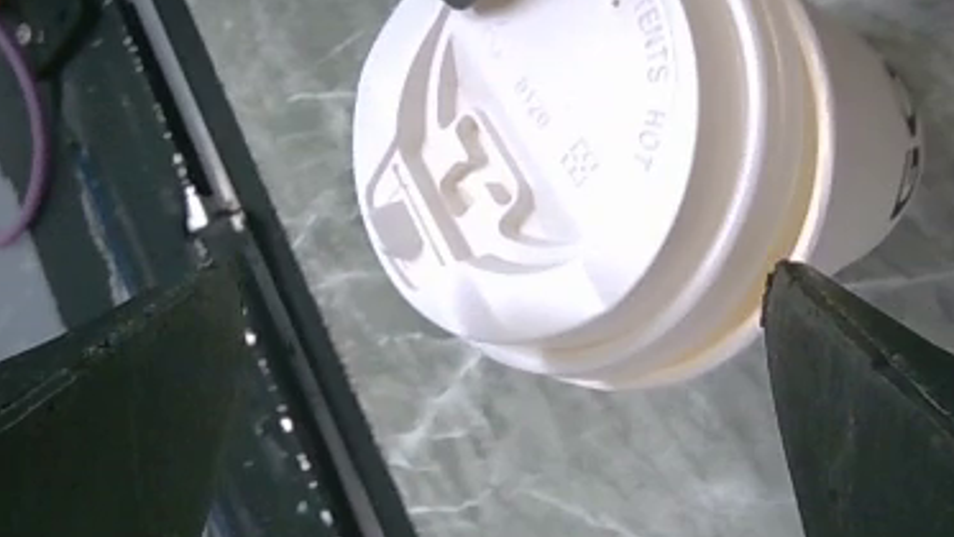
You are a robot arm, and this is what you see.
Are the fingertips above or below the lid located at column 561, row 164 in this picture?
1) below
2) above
1

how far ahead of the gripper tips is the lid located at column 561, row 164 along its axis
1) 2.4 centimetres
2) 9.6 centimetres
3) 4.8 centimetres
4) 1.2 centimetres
1

